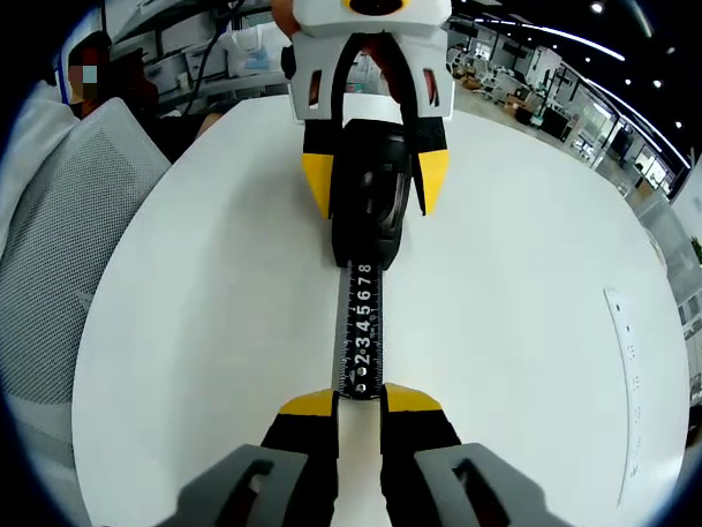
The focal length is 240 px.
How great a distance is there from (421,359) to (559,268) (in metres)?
0.192

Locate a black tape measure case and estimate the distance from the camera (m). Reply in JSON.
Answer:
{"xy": [370, 202], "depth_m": 0.133}

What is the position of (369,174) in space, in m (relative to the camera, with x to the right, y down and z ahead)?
(0.010, -0.048, 0.127)

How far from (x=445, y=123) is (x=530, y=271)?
0.305m

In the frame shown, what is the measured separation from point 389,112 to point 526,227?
29.3 cm

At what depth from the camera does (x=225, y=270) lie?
0.172m

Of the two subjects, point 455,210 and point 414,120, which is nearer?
point 414,120

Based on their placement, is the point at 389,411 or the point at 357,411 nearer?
the point at 389,411

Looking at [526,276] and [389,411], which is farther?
[526,276]

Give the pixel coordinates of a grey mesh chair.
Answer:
(70, 254)

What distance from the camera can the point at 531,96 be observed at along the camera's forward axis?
8.558 ft

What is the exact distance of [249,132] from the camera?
30.5 cm

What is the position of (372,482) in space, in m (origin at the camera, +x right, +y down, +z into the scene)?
(0.011, 0.124, 0.096)

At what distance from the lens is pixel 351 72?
0.716 m

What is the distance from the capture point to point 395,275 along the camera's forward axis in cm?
17.5

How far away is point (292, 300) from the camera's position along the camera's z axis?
0.161 m

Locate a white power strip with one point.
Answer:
(629, 388)

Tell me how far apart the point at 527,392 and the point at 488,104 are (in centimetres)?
464.5

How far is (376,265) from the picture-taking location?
157mm

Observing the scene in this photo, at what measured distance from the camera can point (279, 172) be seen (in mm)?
242
